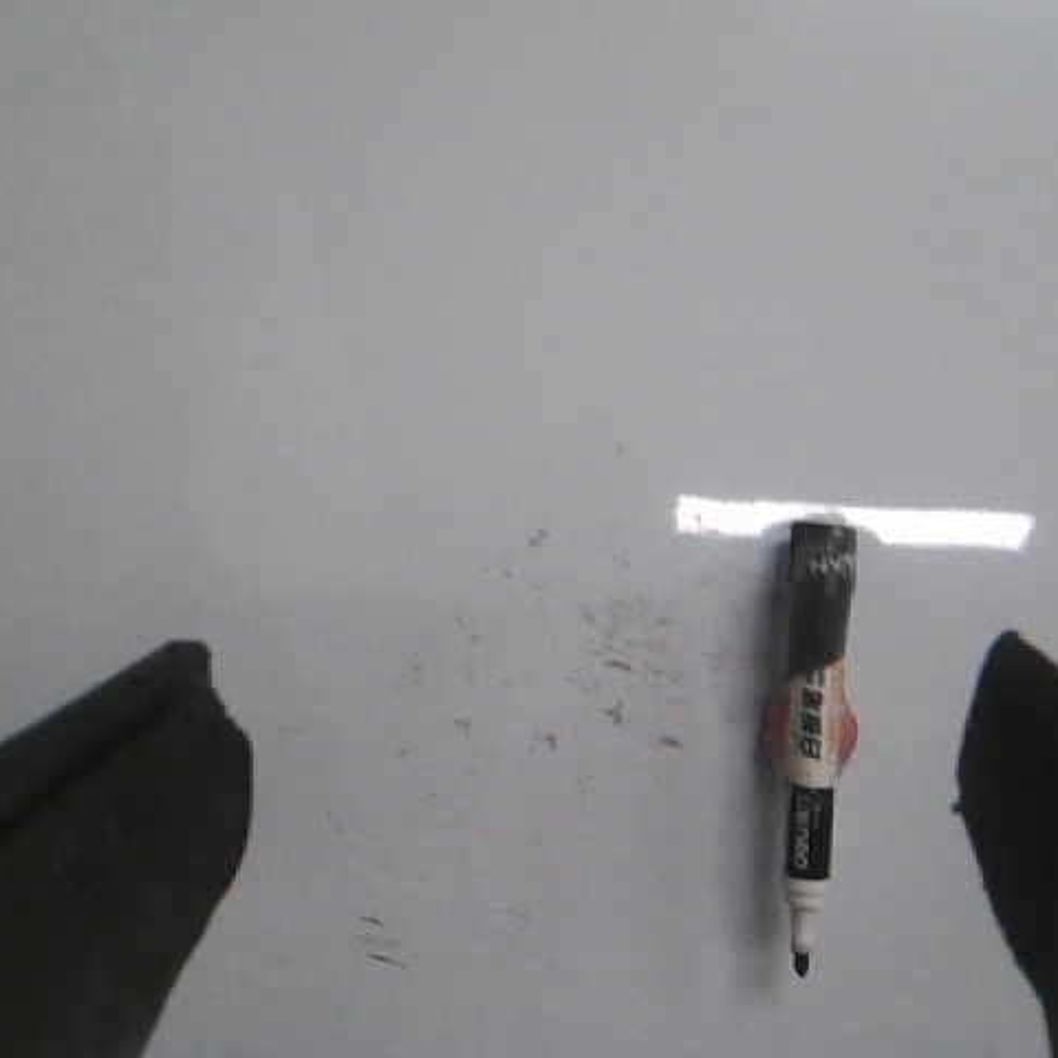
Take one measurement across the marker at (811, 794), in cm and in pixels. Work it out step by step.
Actual size ≈ 13.1 cm
Edges: (811, 523), (811, 951)
Apparent size = 951 - 523 = 428 px
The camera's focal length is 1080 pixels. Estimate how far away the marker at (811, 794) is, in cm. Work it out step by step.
Distance = focal length × actual size / apparent size = 1080 × 13.1 / 428 = 33.1 cm
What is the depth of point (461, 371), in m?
0.37
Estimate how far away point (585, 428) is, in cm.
36.8
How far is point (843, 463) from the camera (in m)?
0.37
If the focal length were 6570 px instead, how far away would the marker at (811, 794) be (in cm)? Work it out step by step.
Distance = focal length × actual size / apparent size = 6570 × 13.1 / 428 = 201.1 cm
